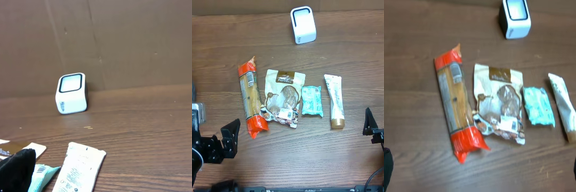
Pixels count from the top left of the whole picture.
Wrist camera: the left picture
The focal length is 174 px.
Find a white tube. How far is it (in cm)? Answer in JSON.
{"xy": [79, 166], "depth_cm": 29.1}
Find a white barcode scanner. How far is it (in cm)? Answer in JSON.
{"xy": [71, 93], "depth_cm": 51.6}
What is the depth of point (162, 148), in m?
0.344
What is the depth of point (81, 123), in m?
0.473
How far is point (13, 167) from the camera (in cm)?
7.7
